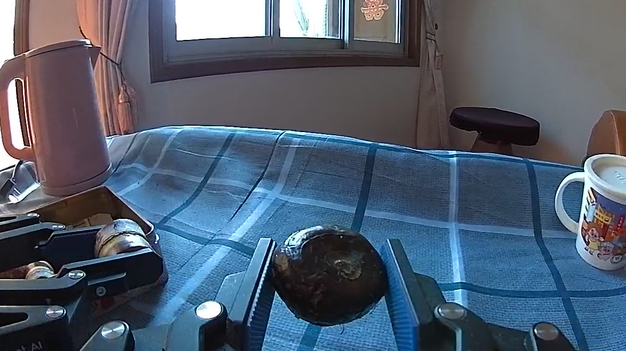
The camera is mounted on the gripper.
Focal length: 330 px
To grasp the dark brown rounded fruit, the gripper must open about 4 cm.
